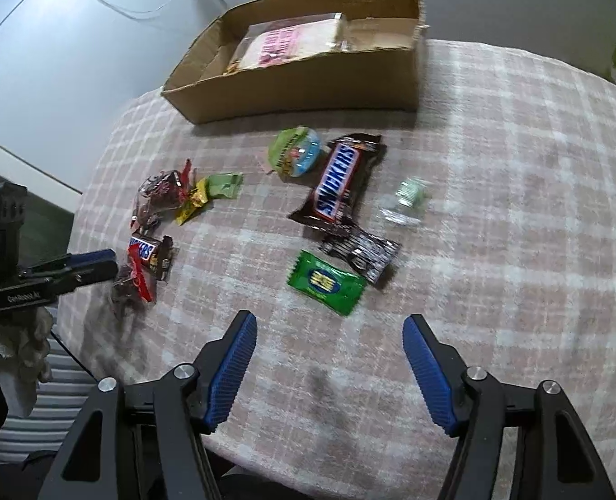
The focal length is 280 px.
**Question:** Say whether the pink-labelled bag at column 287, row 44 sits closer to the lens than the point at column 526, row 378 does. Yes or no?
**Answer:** no

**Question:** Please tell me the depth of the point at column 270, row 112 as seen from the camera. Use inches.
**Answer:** approximately 9.5 inches

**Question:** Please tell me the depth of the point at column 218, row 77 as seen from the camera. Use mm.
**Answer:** approximately 192 millimetres

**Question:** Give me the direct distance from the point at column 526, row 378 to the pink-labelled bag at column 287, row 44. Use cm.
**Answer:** approximately 32.3 centimetres

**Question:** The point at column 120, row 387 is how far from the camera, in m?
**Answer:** approximately 0.061 metres

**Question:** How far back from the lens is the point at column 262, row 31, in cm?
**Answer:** approximately 22.0 centimetres

